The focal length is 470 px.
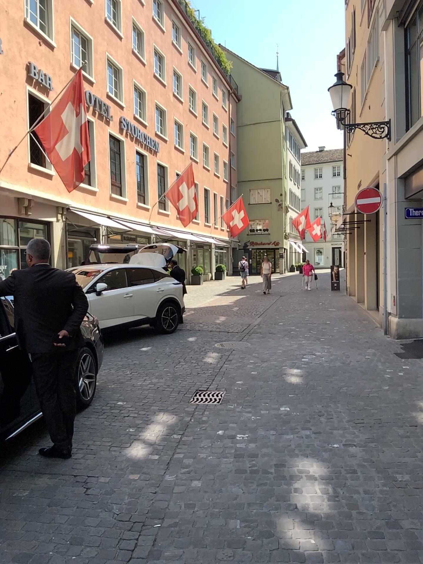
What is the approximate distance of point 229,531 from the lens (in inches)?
111

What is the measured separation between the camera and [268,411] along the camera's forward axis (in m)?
4.97

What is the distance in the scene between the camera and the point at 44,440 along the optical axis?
4262mm

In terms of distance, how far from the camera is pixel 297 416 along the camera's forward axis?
477 centimetres

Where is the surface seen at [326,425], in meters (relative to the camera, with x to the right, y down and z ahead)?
(1.08, 1.38, 4.47)

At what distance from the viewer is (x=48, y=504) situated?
3.14m

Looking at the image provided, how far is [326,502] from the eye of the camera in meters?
3.07

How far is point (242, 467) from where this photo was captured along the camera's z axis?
145 inches

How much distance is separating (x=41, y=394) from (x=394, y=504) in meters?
2.82

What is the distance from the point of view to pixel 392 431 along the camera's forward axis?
425 centimetres

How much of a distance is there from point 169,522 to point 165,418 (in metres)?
1.96

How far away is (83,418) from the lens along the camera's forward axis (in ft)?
16.0

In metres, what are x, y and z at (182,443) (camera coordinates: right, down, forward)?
(-0.26, 1.46, 4.22)

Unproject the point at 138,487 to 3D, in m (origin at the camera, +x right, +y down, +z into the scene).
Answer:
(-0.53, 1.48, 3.38)
